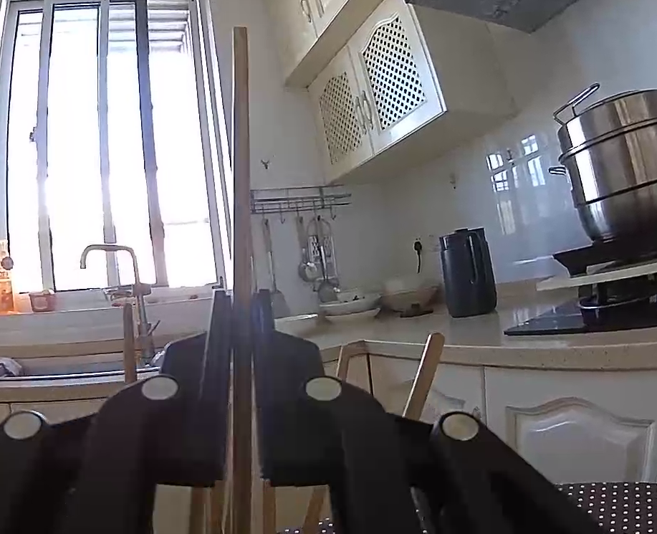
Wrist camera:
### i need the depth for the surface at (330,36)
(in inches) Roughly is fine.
57 inches

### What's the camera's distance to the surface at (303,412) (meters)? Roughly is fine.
0.09 meters

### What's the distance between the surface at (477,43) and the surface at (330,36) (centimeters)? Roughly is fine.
54 centimeters

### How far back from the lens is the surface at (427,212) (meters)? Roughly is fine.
1.72 meters

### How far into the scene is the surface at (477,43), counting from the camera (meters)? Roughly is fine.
1.23 meters

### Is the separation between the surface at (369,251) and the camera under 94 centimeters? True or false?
false

